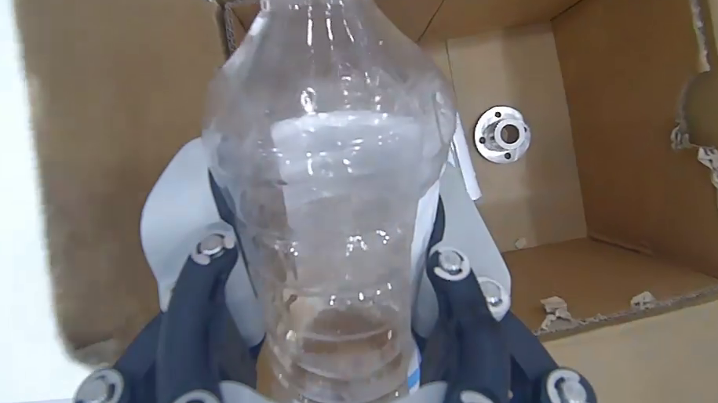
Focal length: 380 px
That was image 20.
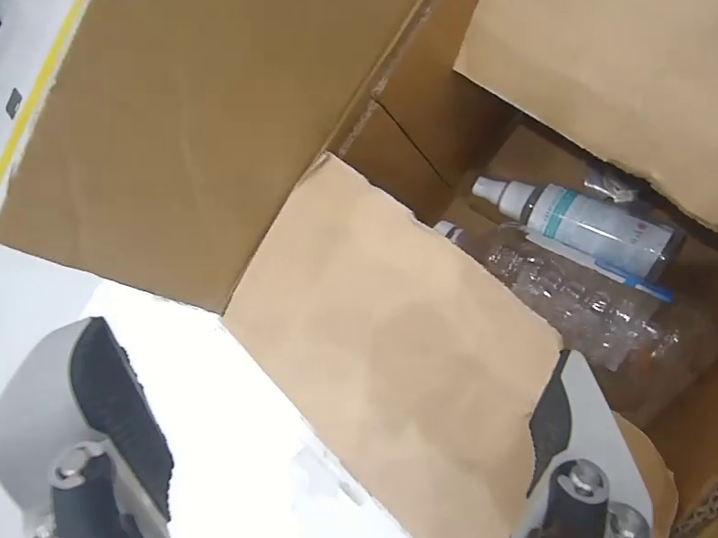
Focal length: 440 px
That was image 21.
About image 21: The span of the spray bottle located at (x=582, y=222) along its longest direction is 14.0 cm.
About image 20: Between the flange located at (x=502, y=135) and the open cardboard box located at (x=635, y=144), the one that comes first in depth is the open cardboard box.
